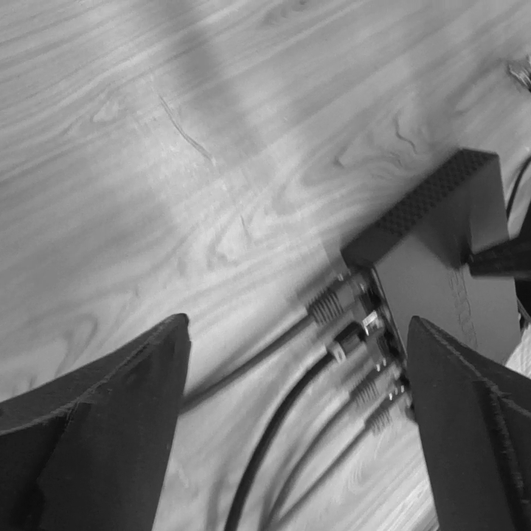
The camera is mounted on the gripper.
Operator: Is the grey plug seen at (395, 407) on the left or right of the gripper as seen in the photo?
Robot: right
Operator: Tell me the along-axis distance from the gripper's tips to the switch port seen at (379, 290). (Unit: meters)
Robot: 0.063 m
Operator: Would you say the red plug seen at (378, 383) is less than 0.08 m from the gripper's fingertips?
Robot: no
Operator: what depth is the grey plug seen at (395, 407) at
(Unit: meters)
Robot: 0.291 m
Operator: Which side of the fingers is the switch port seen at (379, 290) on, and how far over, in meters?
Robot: right 0.039 m
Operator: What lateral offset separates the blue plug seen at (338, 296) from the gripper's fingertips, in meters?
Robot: right 0.019 m
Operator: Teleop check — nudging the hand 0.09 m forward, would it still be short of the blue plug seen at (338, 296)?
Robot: no
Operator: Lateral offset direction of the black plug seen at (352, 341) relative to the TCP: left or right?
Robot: right
